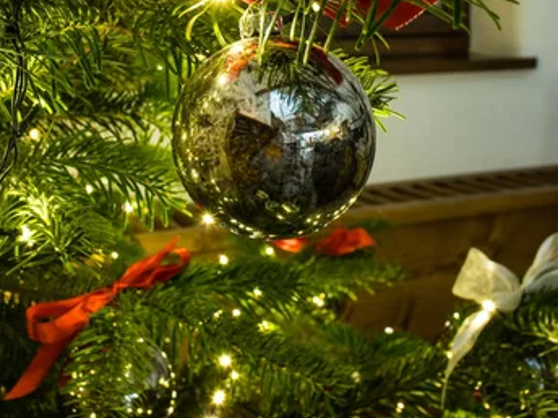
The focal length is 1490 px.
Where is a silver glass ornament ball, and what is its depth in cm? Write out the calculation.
Location: (273, 140)
Opposite edges: (175, 109), (370, 170)
Size in the image = sqrt((370 - 175)^2 + (170 - 109)^2) = 204 px
Actual size: about 8.4 cm
Depth = focal length * actual size / size in the image = 1490 * 8.4 / 204 = 61.4 cm
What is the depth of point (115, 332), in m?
0.74
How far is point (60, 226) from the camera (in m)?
0.71
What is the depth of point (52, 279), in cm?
85.0
